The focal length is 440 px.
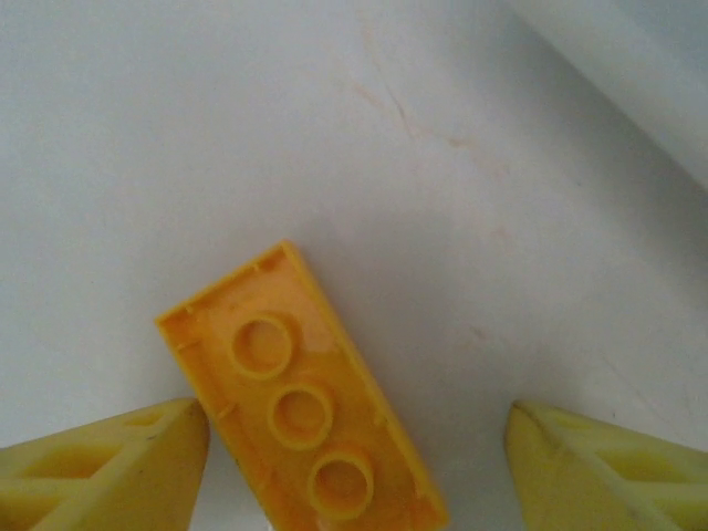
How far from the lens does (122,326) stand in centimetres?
10.2

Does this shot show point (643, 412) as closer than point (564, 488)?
No

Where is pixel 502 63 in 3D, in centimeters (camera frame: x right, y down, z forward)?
(3.3, -4.5, 9.5)

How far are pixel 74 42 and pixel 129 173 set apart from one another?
0.034m

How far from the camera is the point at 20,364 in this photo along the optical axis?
0.104m

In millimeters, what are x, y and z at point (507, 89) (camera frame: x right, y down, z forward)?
(34, -39, 95)

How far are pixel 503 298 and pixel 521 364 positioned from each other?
15 mm

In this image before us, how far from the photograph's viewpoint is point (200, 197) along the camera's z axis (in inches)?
3.95

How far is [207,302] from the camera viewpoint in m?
0.092

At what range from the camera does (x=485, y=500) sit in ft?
0.316

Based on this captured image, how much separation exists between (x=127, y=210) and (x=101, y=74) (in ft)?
0.108

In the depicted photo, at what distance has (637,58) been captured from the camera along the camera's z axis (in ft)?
0.226

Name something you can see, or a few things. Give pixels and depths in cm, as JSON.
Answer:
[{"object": "yellow brick", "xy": [304, 387], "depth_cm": 8.6}]

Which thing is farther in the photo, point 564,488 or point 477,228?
point 477,228

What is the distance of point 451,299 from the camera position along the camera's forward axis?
9.7 centimetres

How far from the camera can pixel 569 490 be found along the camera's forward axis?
0.069m

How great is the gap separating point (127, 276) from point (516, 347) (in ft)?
0.297
